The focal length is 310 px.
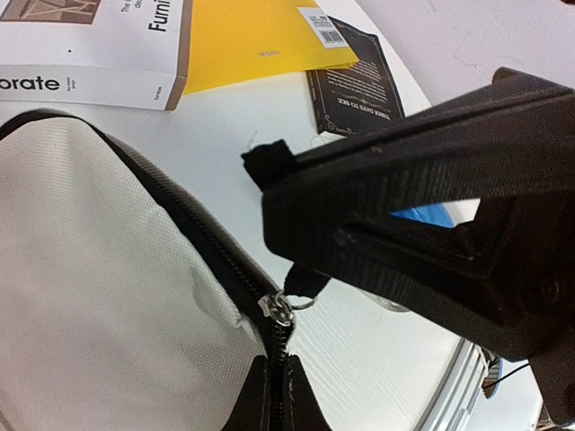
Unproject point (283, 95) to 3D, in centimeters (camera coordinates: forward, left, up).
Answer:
(29.0, -0.4, 11.4)

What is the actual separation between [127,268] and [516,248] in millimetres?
164

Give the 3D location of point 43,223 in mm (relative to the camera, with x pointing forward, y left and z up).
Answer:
(131, 127, -7)

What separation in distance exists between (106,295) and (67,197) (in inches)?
2.25

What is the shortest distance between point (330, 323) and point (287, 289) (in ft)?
0.588

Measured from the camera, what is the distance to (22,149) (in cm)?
12.3

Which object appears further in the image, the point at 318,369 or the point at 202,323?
the point at 318,369

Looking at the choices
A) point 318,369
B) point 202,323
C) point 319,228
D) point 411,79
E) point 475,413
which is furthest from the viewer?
point 411,79

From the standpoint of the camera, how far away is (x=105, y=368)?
5.46 inches

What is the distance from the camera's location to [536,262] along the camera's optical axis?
5.2 cm

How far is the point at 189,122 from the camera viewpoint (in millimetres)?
229

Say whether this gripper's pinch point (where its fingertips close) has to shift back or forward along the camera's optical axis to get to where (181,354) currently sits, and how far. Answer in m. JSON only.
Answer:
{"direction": "forward", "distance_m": 0.064}

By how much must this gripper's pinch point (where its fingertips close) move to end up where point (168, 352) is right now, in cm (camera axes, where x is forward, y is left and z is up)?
(6.3, 6.5, -3.1)

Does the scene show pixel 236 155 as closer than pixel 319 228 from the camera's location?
No

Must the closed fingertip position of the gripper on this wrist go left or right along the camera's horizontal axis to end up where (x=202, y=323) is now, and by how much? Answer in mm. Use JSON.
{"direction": "left", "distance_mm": 44}

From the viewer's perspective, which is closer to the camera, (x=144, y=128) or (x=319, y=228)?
(x=319, y=228)

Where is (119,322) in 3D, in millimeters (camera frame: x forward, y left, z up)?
(148, 90, -63)

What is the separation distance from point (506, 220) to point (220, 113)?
22.9 cm

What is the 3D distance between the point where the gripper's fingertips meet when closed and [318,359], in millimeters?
156

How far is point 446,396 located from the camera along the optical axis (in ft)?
0.949

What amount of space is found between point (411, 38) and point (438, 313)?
56.8 cm

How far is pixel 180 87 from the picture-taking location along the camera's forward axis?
0.635ft

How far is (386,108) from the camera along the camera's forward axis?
1.189ft

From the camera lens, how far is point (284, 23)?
301 mm

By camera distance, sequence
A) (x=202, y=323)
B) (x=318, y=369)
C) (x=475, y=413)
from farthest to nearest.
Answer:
(x=475, y=413) > (x=318, y=369) > (x=202, y=323)

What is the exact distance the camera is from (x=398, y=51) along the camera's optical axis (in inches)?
19.55

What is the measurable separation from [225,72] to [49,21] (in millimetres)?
158
